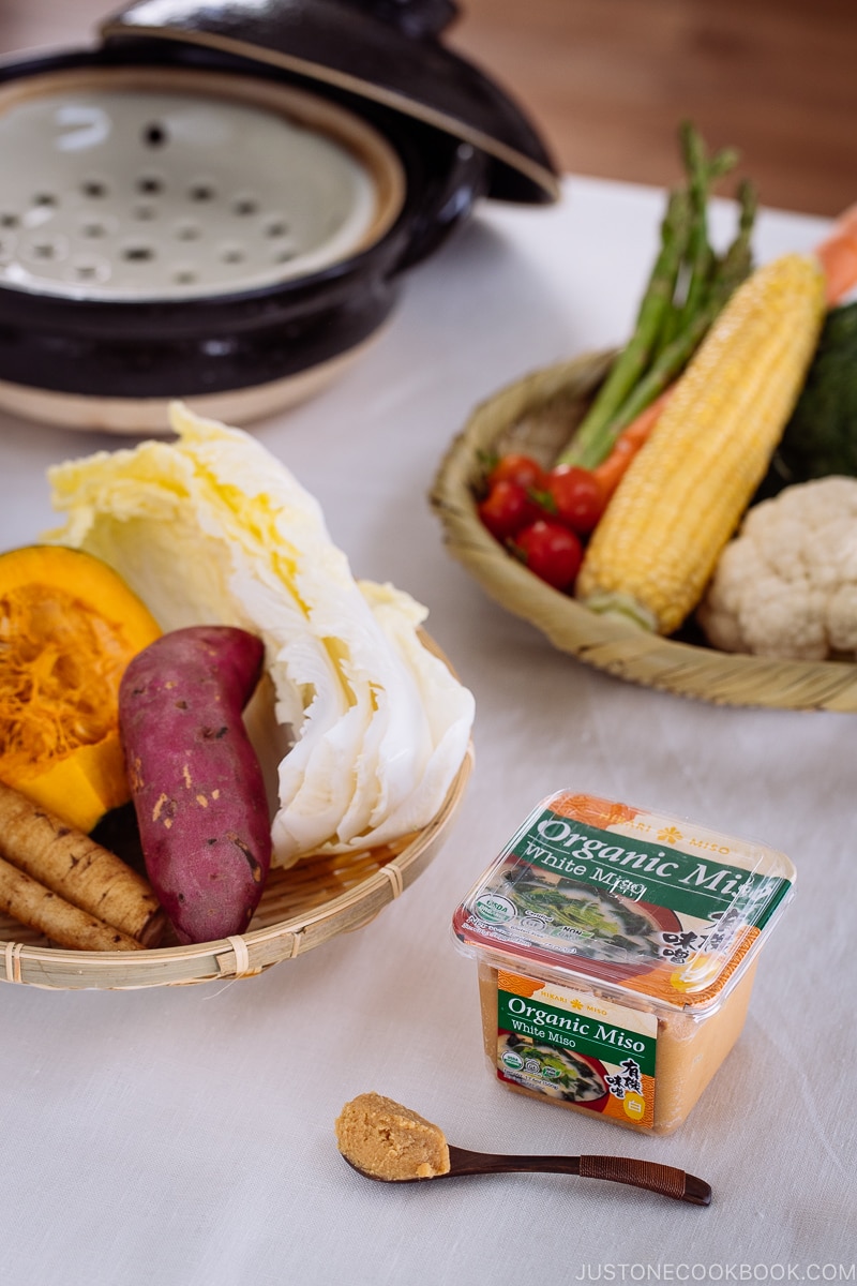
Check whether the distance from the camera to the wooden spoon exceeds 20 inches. Yes
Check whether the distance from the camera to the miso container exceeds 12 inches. Yes
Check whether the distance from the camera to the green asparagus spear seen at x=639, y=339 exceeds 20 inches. Yes
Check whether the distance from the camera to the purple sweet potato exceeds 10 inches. Yes
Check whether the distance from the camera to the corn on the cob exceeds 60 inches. No
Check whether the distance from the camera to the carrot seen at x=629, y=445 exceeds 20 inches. Yes
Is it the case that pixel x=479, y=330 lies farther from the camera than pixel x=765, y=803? Yes
